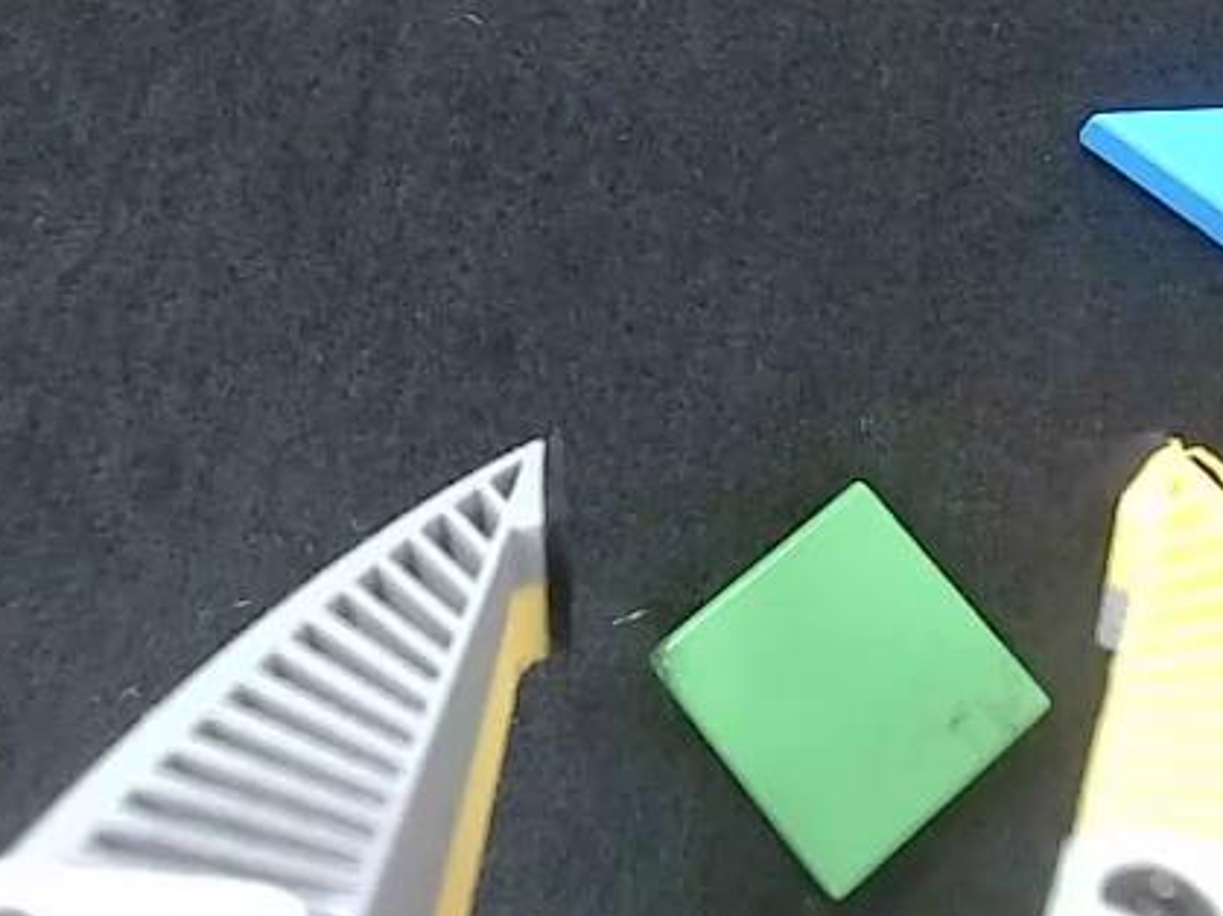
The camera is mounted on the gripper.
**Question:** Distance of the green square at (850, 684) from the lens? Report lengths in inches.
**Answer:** 6 in.

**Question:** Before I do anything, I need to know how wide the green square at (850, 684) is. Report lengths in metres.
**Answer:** 0.04 m.

